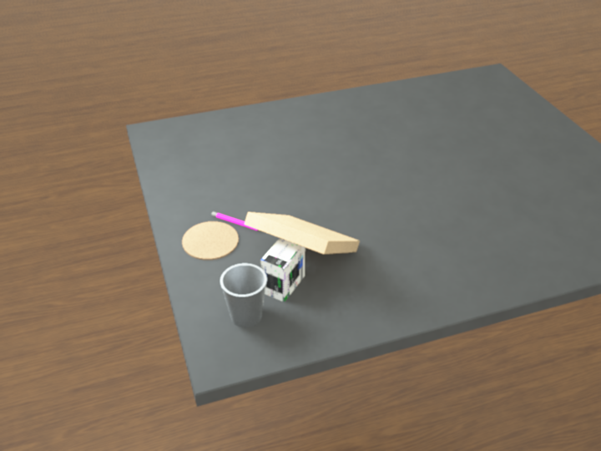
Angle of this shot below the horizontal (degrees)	40
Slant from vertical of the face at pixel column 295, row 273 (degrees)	0
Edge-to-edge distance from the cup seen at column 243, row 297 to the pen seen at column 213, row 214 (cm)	17.3
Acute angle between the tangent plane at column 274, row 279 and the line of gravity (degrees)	0
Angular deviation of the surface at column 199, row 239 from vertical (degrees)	90
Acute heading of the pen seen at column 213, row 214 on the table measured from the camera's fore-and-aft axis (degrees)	64
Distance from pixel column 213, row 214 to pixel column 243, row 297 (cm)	29.4
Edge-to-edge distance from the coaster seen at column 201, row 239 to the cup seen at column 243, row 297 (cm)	11.5
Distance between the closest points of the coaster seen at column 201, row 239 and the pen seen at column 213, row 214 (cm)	1.0
